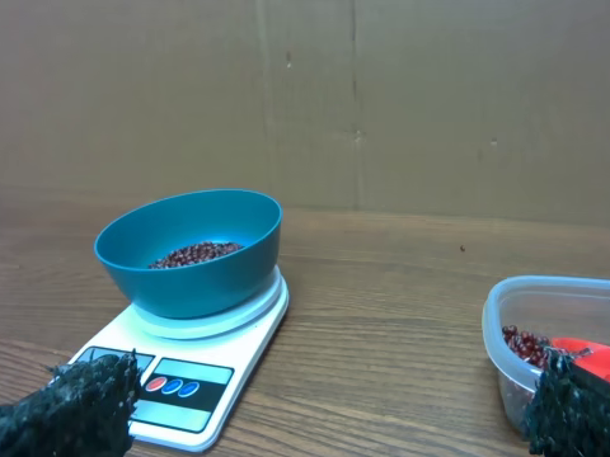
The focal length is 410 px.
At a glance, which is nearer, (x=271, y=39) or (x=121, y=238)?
(x=121, y=238)

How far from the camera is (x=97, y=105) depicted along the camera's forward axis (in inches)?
29.35

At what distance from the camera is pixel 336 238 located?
0.568 meters

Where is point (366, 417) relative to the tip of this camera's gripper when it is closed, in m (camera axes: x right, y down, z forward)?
(0.038, 0.105, 0.206)

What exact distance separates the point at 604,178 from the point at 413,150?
0.252 meters

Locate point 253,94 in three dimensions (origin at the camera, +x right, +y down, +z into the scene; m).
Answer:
(-0.076, -0.204, 0.634)

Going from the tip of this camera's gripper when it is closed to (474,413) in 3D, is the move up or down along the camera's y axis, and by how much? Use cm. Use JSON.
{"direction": "down", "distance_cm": 10.1}

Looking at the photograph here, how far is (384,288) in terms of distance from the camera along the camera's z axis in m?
0.445

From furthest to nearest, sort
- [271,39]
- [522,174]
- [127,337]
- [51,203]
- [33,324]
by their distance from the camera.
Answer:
[51,203], [271,39], [522,174], [33,324], [127,337]

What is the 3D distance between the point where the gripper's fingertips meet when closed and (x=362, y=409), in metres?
0.238

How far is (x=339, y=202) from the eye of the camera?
0.655 m

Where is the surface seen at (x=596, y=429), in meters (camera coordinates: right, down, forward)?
(0.054, 0.037, 0.071)

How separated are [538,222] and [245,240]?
1.323ft

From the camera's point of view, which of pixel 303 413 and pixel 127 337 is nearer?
pixel 303 413

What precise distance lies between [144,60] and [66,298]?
39.5 centimetres

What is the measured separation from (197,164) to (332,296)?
0.395m

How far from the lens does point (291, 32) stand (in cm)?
57.6

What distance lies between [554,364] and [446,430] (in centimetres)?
23.0

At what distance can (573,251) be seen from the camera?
0.474 metres

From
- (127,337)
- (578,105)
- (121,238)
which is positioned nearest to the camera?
(127,337)

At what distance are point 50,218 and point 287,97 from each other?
1.486ft

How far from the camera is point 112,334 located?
0.386 metres

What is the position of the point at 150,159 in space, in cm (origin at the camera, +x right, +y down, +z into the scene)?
(-27.0, -12.2, 75.3)

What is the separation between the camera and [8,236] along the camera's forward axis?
674mm

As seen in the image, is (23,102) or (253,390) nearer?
(253,390)

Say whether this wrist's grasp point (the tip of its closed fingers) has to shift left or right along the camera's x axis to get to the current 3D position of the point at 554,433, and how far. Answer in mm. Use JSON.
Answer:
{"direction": "right", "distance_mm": 46}

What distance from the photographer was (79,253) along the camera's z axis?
0.595 metres
